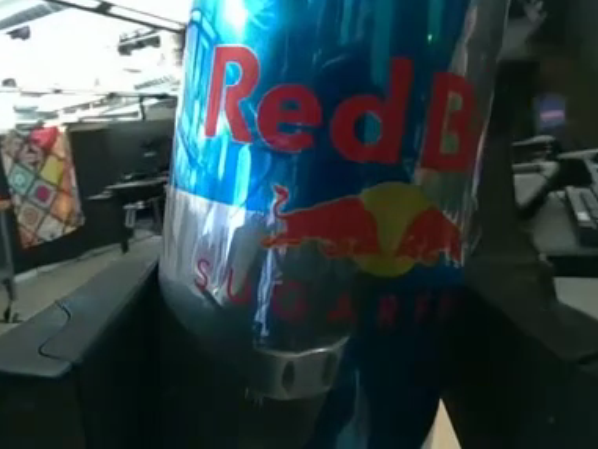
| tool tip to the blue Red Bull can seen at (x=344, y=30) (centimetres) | 5.7 |
